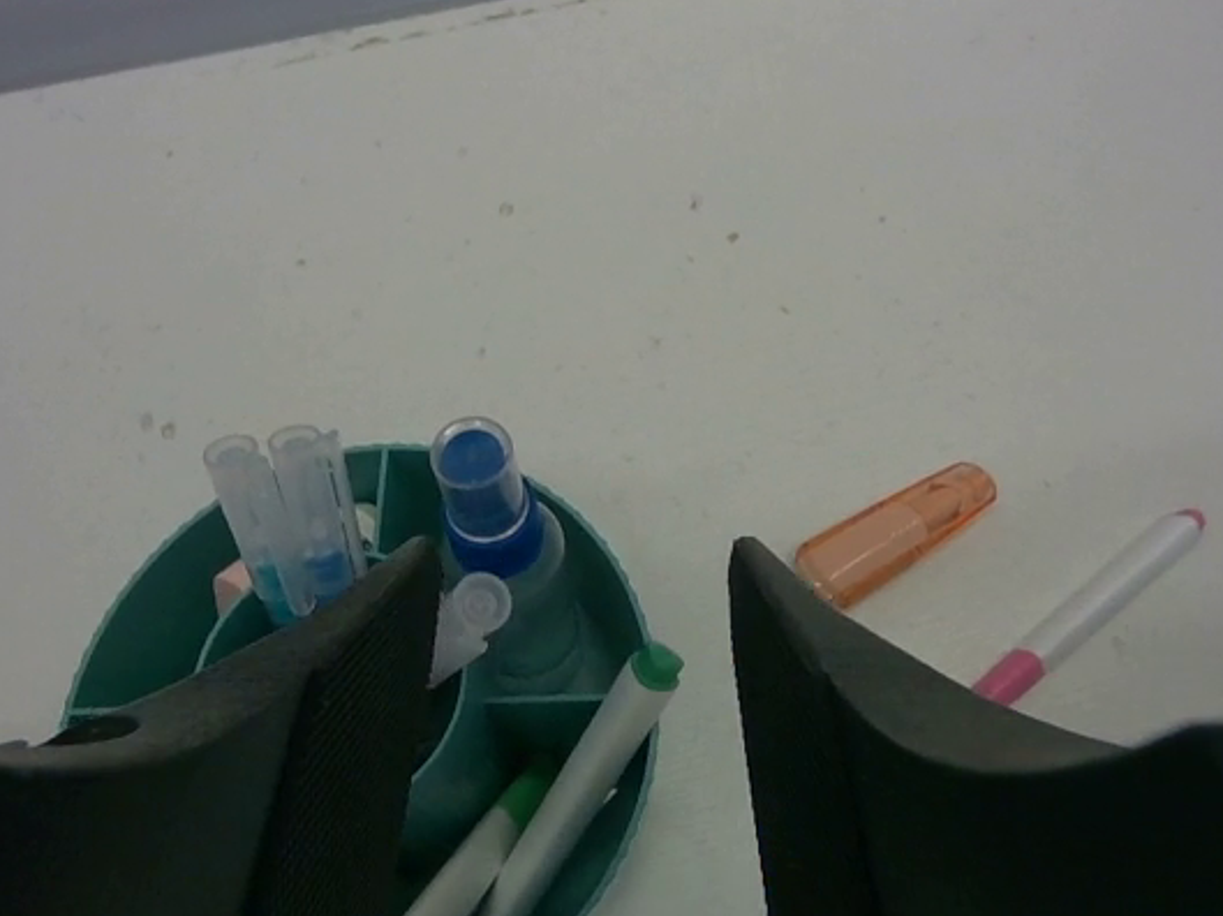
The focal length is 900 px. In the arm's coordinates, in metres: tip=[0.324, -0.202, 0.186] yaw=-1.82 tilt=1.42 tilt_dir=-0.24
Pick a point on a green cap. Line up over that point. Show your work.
Green cap: at (660, 665)
Spot straight below the gripper: (598, 734)
Gap right in the image ≈ 0.015 m
Gap up in the image ≈ 0.012 m
Image right, in the arm's axes = (cos(yaw), sin(yaw)) = (cos(-1.82), sin(-1.82)) = (-0.247, -0.969)
Image up, in the arm's axes = (-sin(yaw), cos(yaw)) = (0.969, -0.247)
Move = gap right × image right + gap up × image up = 0.015 × (-0.247, -0.969) + 0.012 × (0.969, -0.247) = (0.008, -0.017) m
New position = tip + move = (0.324, -0.202) + (0.008, -0.017) = (0.332, -0.219) m
Length of the move = √(0.008² + (-0.017)²) = 0.019 m
Lined up before the move (within 0.02 m)? 0.019 < 0.02, so yes
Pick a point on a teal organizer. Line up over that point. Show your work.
Teal organizer: at (160, 634)
Spot straight below the gripper: (598, 734)
Gap right in the image ≈ -0.125 m
Gap up in the image ≈ 0.035 m
Image right, in the arm's axes = (cos(yaw), sin(yaw)) = (cos(-1.82), sin(-1.82)) = (-0.247, -0.969)
Image up, in the arm's axes = (-sin(yaw), cos(yaw)) = (0.969, -0.247)
Move = gap right × image right + gap up × image up = -0.125 × (-0.247, -0.969) + 0.035 × (0.969, -0.247) = (0.065, 0.112) m
New position = tip + move = (0.324, -0.202) + (0.065, 0.112) = (0.389, -0.090) m
Length of the move = √(0.065² + 0.112²) = 0.129 m
Lined up before the move (within 0.02 m)? 0.129 ≥ 0.02, so no
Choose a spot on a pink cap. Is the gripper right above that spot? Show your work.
Pink cap: at (1018, 671)
Spot straight below the gripper: (598, 734)
Gap right in the image ≈ 0.138 m
Gap up in the image ≈ 0.044 m
Image right, in the arm's axes = (cos(yaw), sin(yaw)) = (cos(-1.82), sin(-1.82)) = (-0.247, -0.969)
Image up, in the arm's axes = (-sin(yaw), cos(yaw)) = (0.969, -0.247)
Move = gap right × image right + gap up × image up = 0.138 × (-0.247, -0.969) + 0.044 × (0.969, -0.247) = (0.009, -0.145) m
New position = tip + move = (0.324, -0.202) + (0.009, -0.145) = (0.333, -0.347) m
Length of the move = √(0.009² + (-0.145)²) = 0.145 m
Lined up (within 0.02 m)? 0.145 ≥ 0.02, so no
